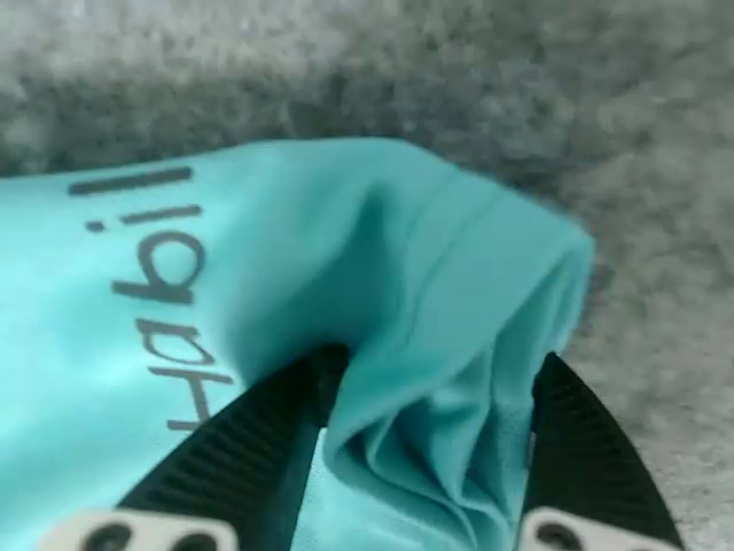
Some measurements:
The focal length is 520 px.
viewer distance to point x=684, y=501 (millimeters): 155
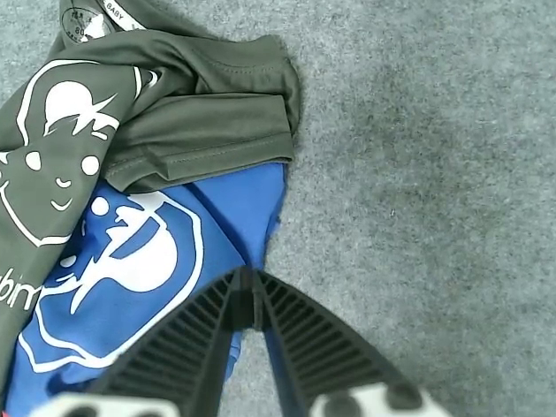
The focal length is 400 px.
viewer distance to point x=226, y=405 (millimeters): 269
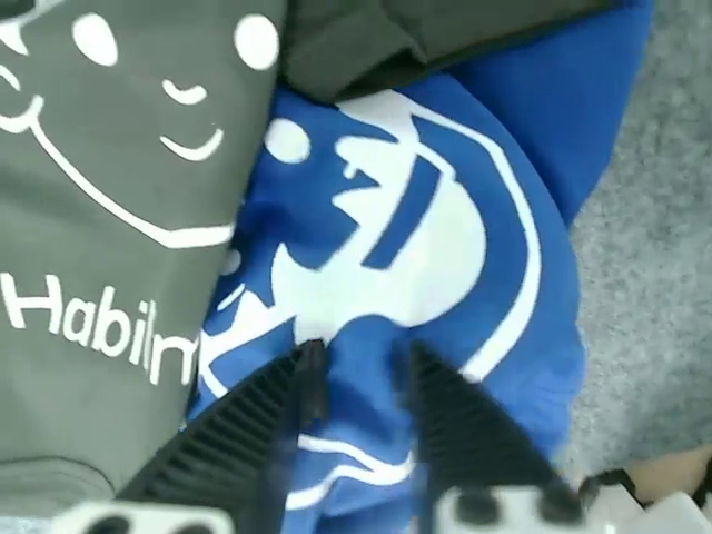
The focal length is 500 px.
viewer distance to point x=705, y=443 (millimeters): 217
